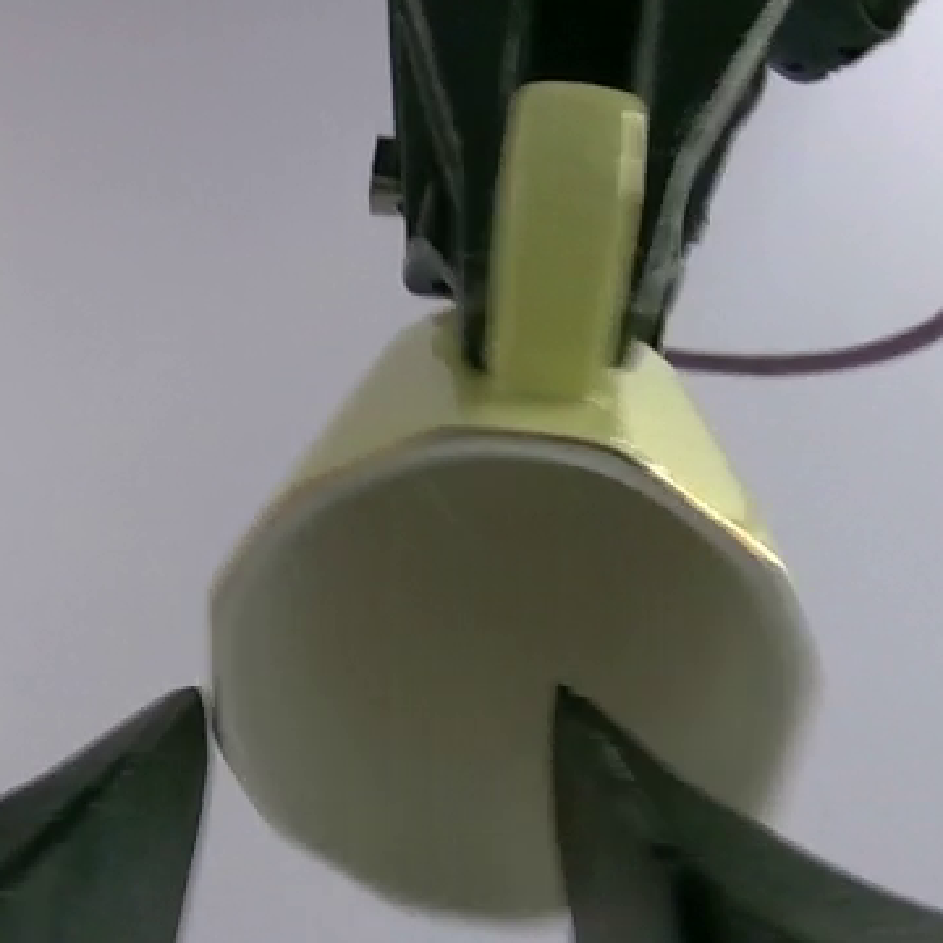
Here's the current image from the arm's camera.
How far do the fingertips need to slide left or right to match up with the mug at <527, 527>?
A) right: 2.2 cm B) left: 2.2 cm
A
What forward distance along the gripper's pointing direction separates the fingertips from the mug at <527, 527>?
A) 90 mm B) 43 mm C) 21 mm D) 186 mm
C
